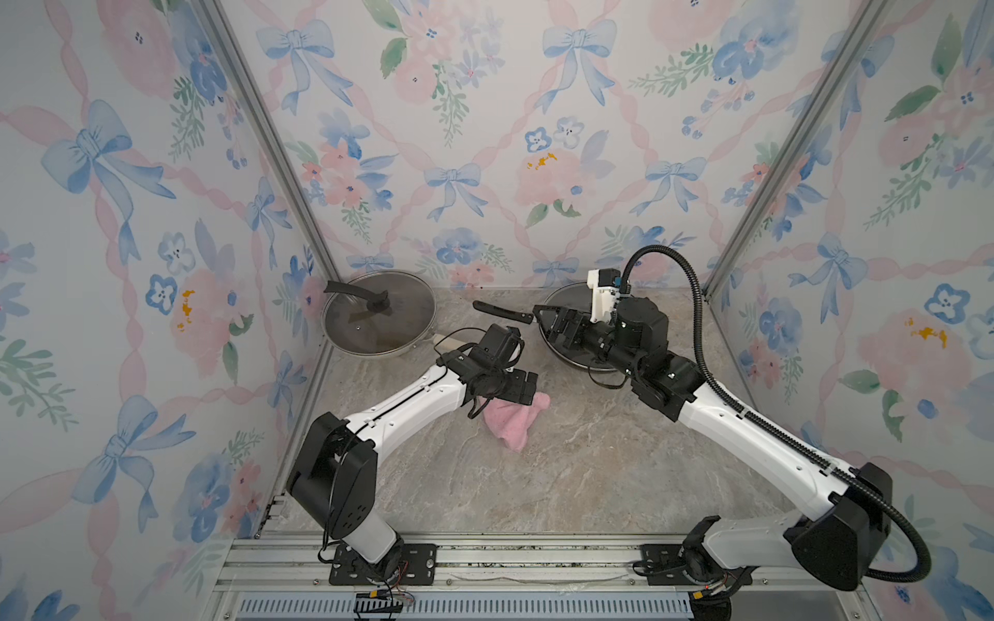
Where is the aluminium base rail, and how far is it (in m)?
(458, 578), 0.745 m
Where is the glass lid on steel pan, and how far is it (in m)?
(370, 311), 1.037 m
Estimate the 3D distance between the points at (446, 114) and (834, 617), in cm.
128.1
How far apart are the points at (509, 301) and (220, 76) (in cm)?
83.8
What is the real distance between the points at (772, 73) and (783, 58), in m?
0.03
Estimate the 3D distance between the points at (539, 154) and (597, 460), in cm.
74.1
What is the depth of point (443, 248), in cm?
115.6
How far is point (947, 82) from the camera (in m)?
0.60
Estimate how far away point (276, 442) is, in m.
0.94
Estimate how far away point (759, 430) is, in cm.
47.2
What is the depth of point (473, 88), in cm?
83.3
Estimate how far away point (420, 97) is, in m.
0.84
